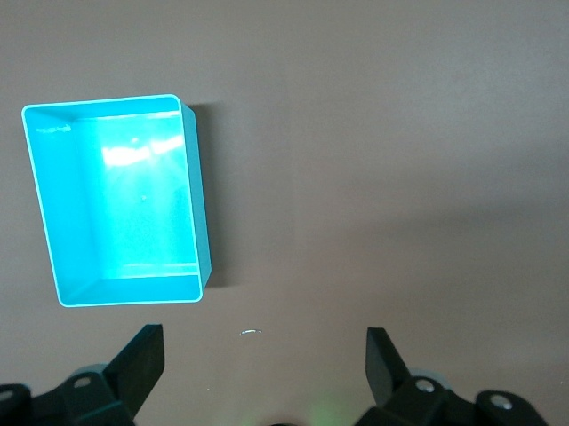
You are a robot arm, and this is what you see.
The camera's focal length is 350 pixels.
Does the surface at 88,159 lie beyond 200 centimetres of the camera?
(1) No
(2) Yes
1
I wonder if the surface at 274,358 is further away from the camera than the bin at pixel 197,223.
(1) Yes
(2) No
1
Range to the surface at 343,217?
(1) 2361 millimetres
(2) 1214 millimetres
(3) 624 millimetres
3
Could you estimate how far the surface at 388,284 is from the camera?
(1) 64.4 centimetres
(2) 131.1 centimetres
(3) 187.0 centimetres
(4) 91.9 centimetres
1
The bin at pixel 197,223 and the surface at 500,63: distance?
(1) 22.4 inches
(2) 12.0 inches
1
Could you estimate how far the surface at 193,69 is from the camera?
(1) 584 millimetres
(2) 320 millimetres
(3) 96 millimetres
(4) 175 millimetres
1
